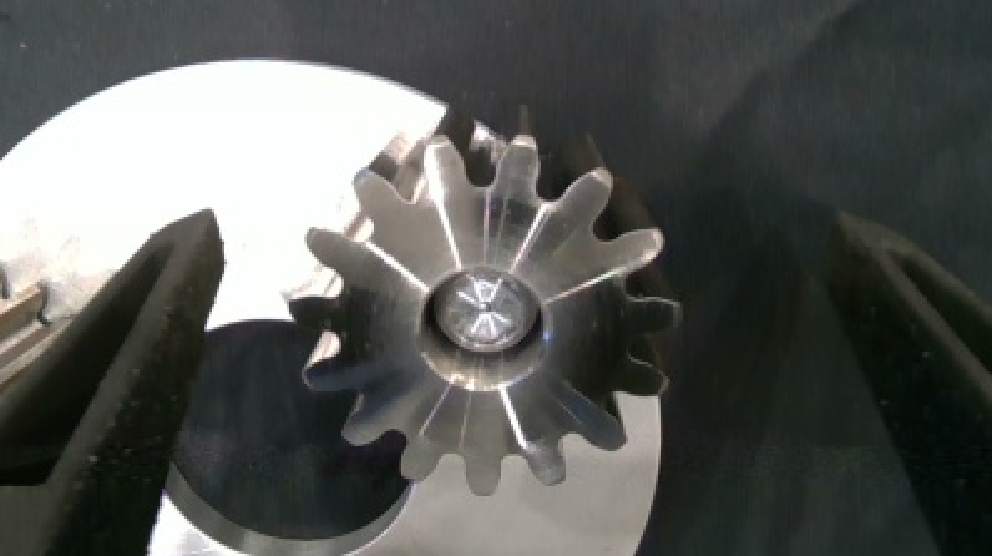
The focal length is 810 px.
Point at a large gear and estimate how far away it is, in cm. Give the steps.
Position in the image: (484, 315)
Opposite edges: (454, 452), (524, 135)
Apparent size = sqrt((524 - 454)^2 + (452 - 135)^2) = 325 px
Real size ≈ 4.1 cm
Distance from the camera = focal length * real size / apparent size = 810 * 4.1 / 325 = 10.2 cm
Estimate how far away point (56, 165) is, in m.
0.136
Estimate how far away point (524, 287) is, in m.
0.100
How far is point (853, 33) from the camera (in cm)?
12.8
